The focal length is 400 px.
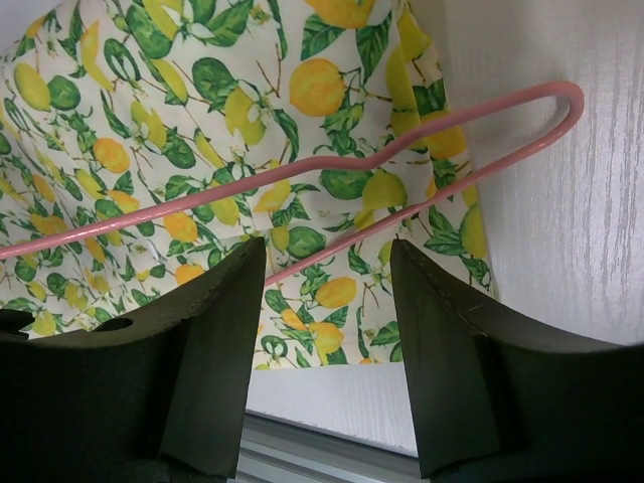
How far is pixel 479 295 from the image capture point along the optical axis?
96mm

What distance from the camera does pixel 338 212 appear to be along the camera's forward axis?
0.178 m

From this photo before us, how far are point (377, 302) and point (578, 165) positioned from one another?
0.103 meters

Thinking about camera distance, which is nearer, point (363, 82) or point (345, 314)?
point (363, 82)

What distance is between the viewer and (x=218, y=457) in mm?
100

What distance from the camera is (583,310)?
168 mm

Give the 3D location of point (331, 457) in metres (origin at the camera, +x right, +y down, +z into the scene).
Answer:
(0.006, 0.133, 0.245)

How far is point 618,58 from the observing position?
0.476 feet

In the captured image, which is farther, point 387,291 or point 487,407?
point 387,291

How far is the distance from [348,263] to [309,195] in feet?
0.131

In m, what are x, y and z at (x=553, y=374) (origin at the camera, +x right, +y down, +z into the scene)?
(0.028, 0.016, 0.048)

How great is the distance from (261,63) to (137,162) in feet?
0.293

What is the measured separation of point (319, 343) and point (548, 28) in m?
0.176

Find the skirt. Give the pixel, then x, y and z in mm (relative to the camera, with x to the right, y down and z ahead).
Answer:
[201, 131], at (-52, -46, 173)

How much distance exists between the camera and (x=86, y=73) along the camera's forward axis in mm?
182

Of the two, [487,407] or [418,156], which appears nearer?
[487,407]

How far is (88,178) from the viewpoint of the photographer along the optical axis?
0.217m

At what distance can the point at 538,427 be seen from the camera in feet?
0.173
